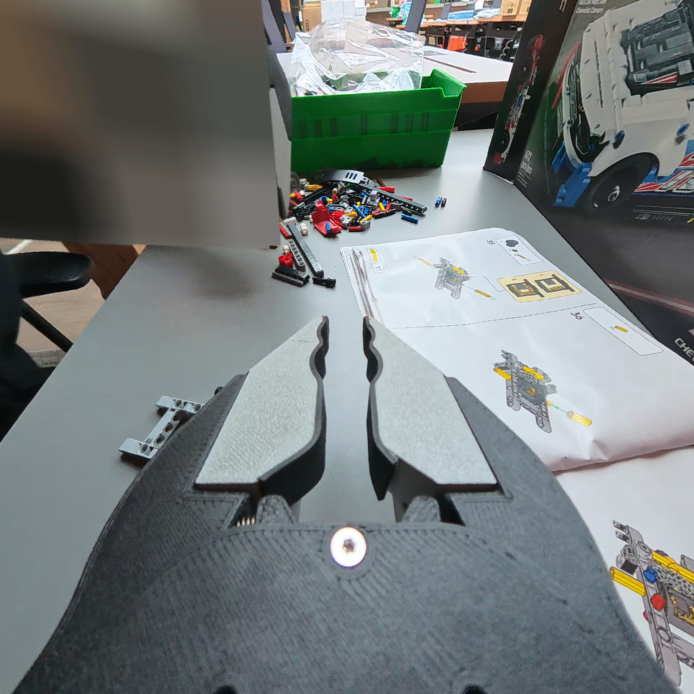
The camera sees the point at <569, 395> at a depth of 19cm.
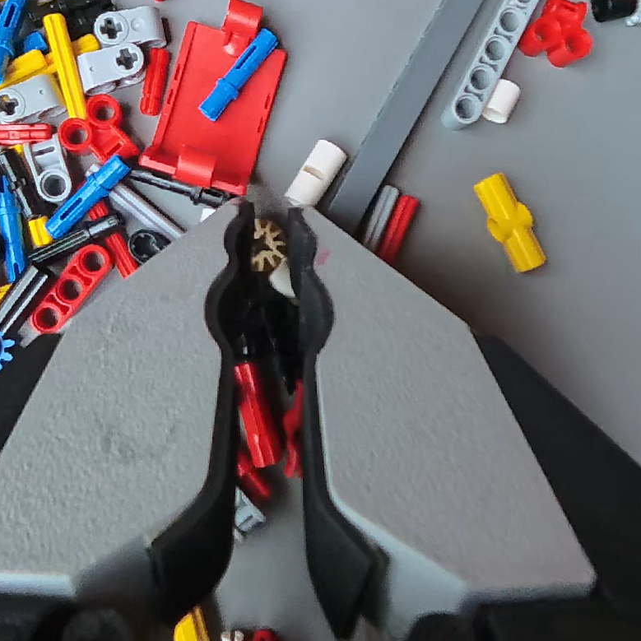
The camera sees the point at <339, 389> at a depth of 9cm.
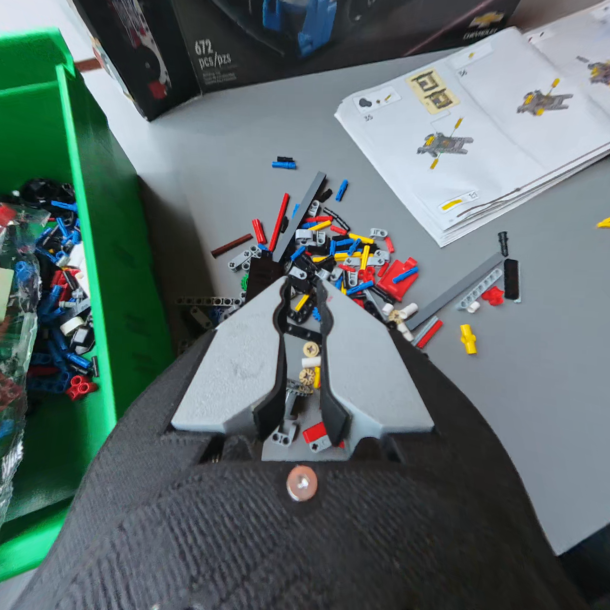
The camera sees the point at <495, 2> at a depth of 29cm.
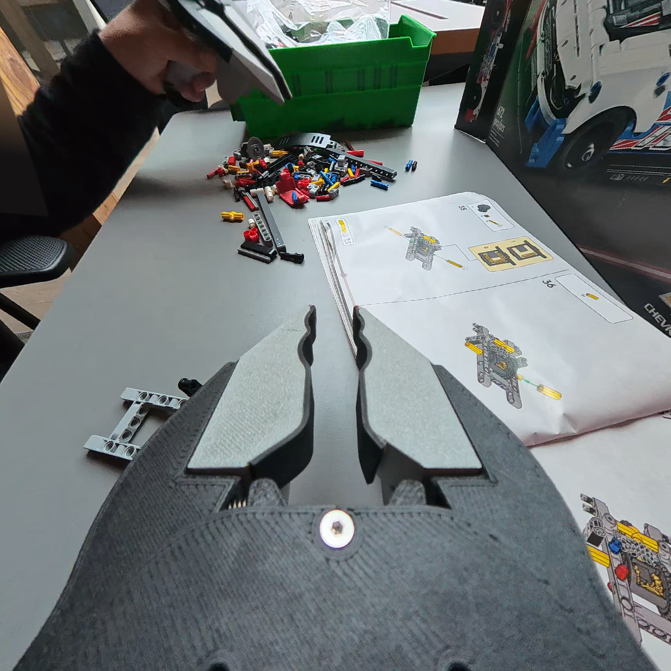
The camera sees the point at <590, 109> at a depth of 24cm.
